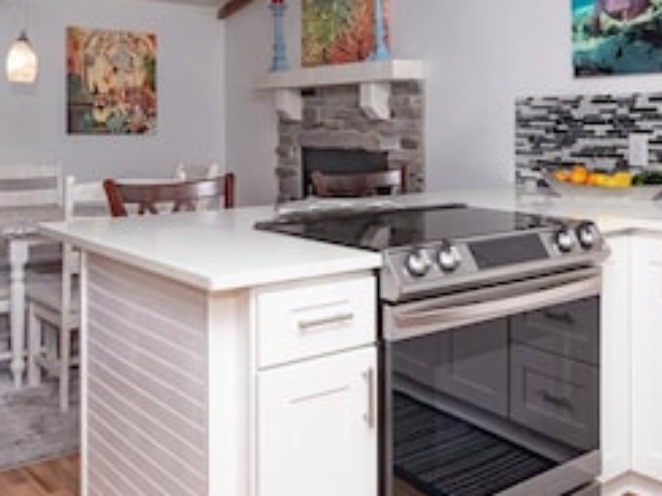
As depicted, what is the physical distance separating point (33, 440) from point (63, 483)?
0.46 meters

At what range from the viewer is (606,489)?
2.56 meters

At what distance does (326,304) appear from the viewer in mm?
1829

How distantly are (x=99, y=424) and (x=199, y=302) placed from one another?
76 cm

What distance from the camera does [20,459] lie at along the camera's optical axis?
326 centimetres

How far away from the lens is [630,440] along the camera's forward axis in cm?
249

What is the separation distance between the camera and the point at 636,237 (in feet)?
7.85

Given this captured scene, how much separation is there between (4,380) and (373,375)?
2787mm

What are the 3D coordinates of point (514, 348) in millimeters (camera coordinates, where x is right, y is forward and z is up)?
(480, 2153, -258)

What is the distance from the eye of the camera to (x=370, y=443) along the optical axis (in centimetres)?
193

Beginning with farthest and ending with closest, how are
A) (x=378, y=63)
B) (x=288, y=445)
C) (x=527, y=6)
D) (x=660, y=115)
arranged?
(x=378, y=63) > (x=527, y=6) > (x=660, y=115) > (x=288, y=445)

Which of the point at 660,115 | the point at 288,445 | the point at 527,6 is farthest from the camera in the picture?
the point at 527,6

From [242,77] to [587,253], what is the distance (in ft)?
14.1

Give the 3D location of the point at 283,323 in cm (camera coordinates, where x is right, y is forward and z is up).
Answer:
(-8, 178, -15)

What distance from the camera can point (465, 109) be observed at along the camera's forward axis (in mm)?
4070

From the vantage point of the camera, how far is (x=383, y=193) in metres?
3.81

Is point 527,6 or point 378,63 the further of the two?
point 378,63

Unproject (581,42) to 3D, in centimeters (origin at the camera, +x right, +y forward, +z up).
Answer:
(107, 337, 88)

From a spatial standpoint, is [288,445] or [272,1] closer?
[288,445]

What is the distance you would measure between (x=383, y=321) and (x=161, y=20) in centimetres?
473

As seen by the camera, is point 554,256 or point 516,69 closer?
point 554,256

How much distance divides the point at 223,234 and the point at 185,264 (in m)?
0.46

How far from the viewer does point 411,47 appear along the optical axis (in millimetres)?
4412
